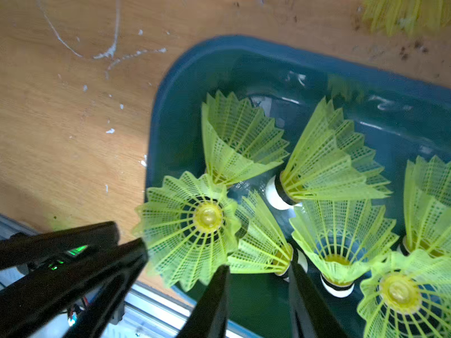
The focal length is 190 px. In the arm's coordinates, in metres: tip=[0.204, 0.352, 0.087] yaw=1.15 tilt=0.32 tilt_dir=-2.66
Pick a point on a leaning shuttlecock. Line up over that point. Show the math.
Leaning shuttlecock: at (258, 234)
Going straight down, the gripper lands at: (271, 219)
Offset right in the image ≈ -0.008 m
Offset up in the image ≈ -0.009 m
Image right, in the arm's axes = (cos(yaw), sin(yaw)) = (cos(1.15), sin(1.15)) = (0.408, 0.913)
Image up, in the arm's axes = (-sin(yaw), cos(yaw)) = (-0.913, 0.408)
Move = offset right · image right + offset up · image up = -0.008 · (0.408, 0.913) + (-0.009) · (-0.913, 0.408) = (0.005, -0.011) m
New position = tip + move = (0.204, 0.352) + (0.005, -0.011) = (0.209, 0.341) m
Distance to move = √(0.005² + (-0.011)²) = 0.012 m
Lined up before moving (within 0.02 m)? 0.012 < 0.02, so yes
